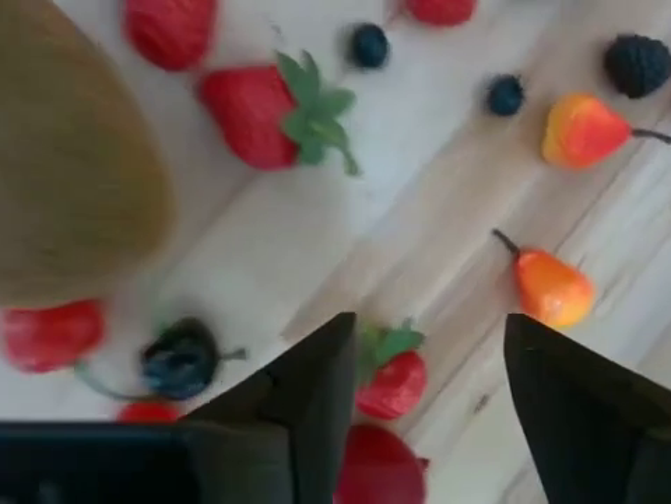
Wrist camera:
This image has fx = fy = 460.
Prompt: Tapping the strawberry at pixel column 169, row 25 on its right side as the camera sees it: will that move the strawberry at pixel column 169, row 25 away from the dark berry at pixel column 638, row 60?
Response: yes

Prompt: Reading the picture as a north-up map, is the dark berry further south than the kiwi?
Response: no

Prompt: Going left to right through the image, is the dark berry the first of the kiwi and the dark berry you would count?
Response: no

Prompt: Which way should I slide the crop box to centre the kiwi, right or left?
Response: left

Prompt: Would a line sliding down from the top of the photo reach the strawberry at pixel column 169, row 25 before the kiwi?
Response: yes

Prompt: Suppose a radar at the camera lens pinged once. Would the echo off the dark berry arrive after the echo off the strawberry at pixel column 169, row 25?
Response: yes

